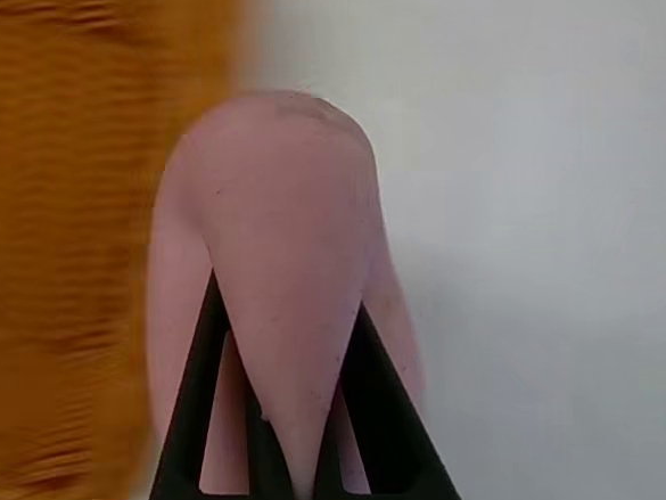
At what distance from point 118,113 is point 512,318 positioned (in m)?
0.19

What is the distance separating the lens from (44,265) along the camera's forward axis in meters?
0.32

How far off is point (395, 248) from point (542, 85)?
0.09 meters

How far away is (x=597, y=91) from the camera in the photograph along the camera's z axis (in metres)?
0.32

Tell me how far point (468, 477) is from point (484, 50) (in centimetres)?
17.9

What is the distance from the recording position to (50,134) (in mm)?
315

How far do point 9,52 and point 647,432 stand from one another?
315 millimetres

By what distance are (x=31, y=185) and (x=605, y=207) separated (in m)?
0.24

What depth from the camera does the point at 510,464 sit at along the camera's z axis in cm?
32.3

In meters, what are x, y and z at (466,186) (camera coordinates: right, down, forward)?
(0.053, -0.026, 0.323)

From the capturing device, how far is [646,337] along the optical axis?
1.055 ft

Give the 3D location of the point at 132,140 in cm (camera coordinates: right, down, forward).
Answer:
(-8.8, -4.8, 31.5)

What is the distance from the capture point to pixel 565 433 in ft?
1.06

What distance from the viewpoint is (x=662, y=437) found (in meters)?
0.32

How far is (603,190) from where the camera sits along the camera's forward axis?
322mm

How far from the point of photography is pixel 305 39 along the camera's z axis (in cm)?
32.4

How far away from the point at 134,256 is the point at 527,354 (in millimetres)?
172

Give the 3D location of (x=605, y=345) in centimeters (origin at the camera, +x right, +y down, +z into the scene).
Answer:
(10.9, 4.0, 32.2)
